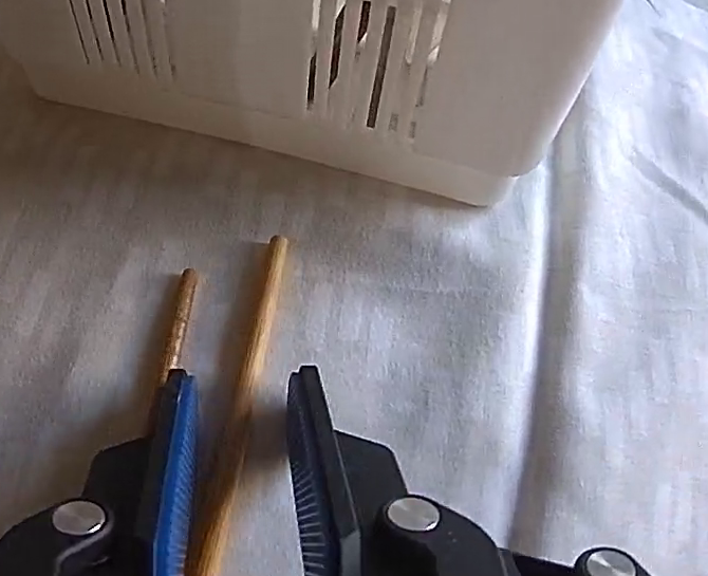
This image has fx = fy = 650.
Operator: Camera distance of the point at (699,448)? [m]
Robot: 0.137
Operator: Camera distance of the point at (26,291)? [m]
Robot: 0.133
Operator: Camera distance of the point at (296,25)? [m]
Robot: 0.114
Operator: Camera distance of the point at (490,163)? [m]
Robot: 0.139
Operator: Camera distance of the point at (621,565)? [m]
Robot: 0.074
